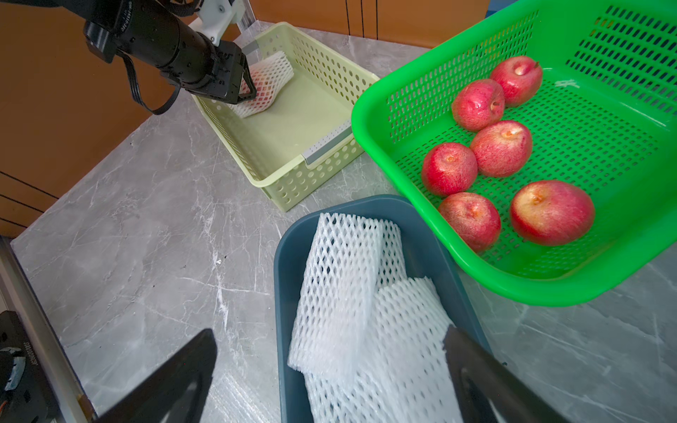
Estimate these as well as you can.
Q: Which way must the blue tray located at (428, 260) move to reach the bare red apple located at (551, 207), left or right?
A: Right
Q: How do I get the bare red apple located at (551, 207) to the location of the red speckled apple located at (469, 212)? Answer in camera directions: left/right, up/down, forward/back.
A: Left 0.065 m; down 0.004 m; forward 0.019 m
